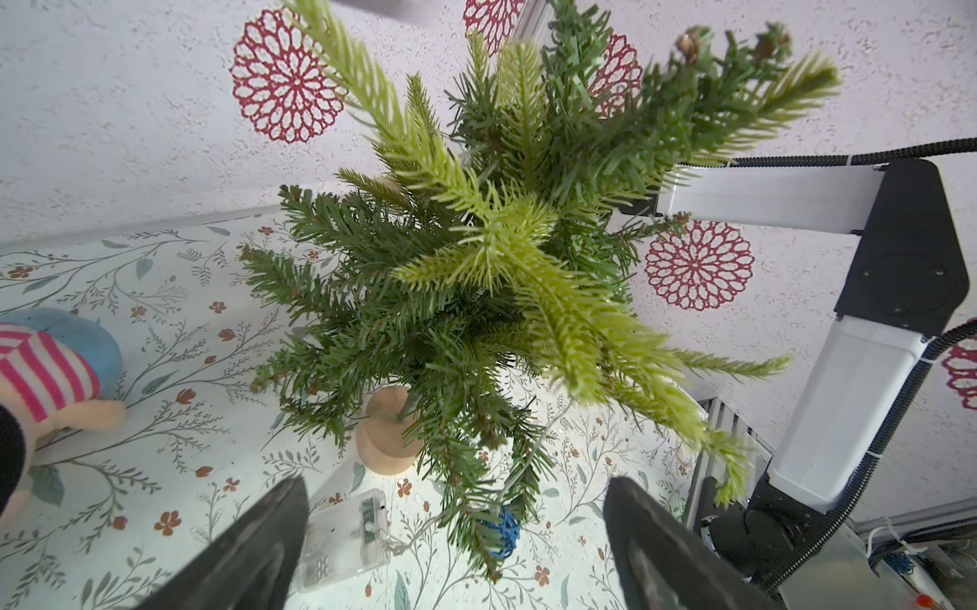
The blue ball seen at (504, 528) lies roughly 12.0 cm from the fingertips.
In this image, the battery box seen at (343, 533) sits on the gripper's left.
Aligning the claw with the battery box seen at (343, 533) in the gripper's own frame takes 9.9 cm left and 19.8 cm down.
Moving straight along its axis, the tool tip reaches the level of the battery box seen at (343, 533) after 10.8 cm.
